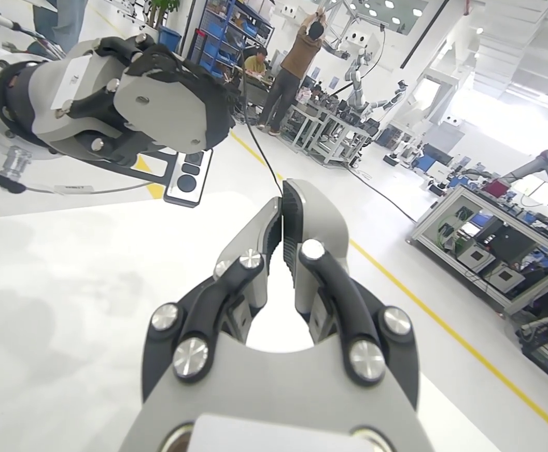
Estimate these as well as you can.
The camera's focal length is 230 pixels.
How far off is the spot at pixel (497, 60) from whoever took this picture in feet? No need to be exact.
Estimated at 13 ft.

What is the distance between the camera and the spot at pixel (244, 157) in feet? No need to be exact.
9 ft, roughly.

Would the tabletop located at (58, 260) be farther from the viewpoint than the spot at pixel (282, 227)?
Yep

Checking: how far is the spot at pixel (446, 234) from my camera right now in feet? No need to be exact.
It's roughly 9 ft from the lens.

